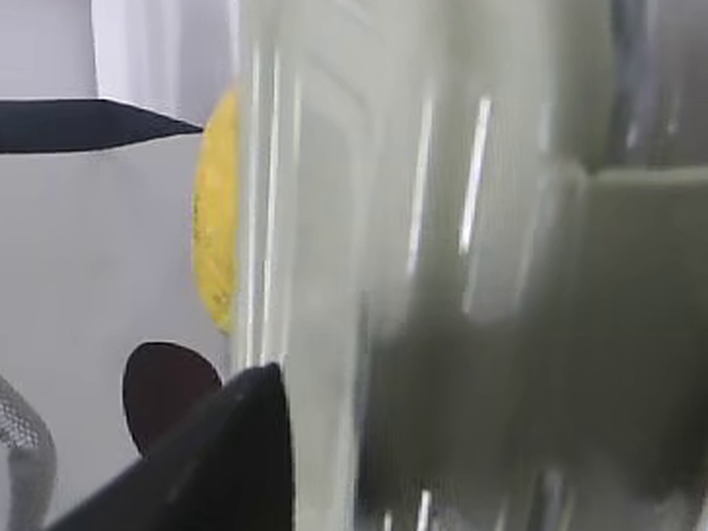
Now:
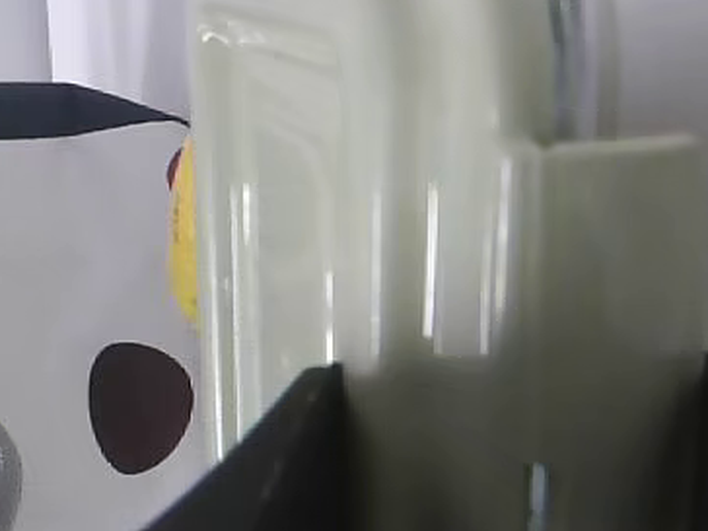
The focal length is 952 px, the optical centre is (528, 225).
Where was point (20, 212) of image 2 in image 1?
[58, 220]
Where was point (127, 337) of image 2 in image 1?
[160, 337]
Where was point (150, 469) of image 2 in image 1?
hidden
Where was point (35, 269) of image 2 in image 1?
[72, 272]
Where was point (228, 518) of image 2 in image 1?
on the gripper
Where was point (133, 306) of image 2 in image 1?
[164, 308]
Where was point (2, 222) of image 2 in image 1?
[41, 229]
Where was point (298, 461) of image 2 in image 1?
on the gripper
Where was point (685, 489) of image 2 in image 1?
on the gripper
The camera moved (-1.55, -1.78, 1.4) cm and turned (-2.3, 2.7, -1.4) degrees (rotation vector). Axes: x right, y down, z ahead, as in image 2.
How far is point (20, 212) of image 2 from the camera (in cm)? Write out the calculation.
Match in image 1: (58, 220)
Lens distortion: small
Without the rotation = (58, 220) rotated by (2.3, -2.7, 1.4) degrees = (1, 169)
Parallax in y = 169 − 212 = -43 px
Pixels from centre = 169 − 225 = -56 px
Depth = (focal length × move down − pixels from centre × move ahead) ÷ parallax = (952 × (-1.78) − (-56) × 1.4) ÷ (-43) = (-1694.56 − (-78.4)) ÷ (-43) = -1616.16 ÷ (-43) = 37.6 cm
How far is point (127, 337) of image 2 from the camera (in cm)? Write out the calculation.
Match in image 1: (160, 337)
Lens distortion: small
Without the rotation = (160, 337) rotated by (2.3, -2.7, 1.4) degrees = (107, 291)
Parallax in y = 291 − 337 = -46 px
Pixels from centre = 291 − 225 = 66 px
Depth = (focal length × move down − pixels from centre × move ahead) ÷ parallax = (952 × (-1.78) − 66 × 1.4) ÷ (-46) = (-1694.56 − 92.4) ÷ (-46) = -1786.96 ÷ (-46) = 38.8 cm
